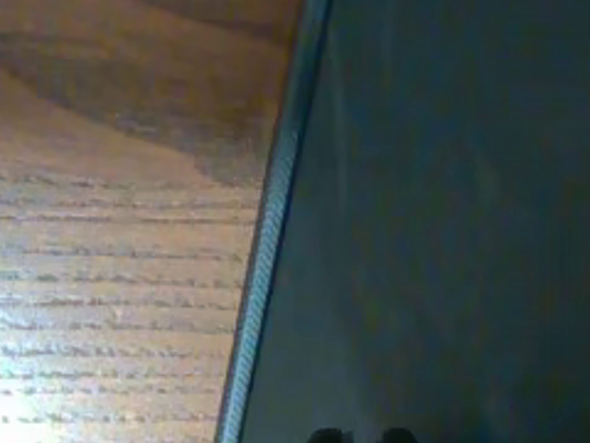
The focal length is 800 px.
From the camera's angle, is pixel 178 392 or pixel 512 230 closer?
pixel 512 230

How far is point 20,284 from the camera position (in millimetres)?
119

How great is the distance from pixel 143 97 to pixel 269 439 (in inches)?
2.28

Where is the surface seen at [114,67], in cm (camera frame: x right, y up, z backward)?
(-2.5, 2.2, -11.3)

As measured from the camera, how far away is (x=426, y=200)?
0.095m

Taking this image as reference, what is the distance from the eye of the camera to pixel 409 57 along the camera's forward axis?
0.324ft

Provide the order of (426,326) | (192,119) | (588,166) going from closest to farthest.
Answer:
1. (588,166)
2. (426,326)
3. (192,119)

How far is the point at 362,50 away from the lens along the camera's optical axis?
0.108m

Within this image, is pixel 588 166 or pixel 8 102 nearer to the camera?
pixel 588 166

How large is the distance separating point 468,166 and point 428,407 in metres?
0.029

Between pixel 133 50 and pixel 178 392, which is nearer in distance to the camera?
pixel 133 50

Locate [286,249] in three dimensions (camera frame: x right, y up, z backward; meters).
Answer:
(-0.001, -0.004, -0.126)

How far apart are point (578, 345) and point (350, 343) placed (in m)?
0.040

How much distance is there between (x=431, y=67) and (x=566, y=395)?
4.1 centimetres

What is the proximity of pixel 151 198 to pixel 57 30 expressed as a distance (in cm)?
2.8

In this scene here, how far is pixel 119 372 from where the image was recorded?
13.2 cm

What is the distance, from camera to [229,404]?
5.57 inches

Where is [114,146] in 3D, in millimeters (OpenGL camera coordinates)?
(-26, 11, -117)

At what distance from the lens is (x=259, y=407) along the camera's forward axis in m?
0.134

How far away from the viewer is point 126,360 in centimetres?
13.1

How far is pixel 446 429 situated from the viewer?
0.091 meters

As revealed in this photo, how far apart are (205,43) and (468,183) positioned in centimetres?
4.8

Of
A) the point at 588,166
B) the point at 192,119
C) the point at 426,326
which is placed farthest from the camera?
the point at 192,119
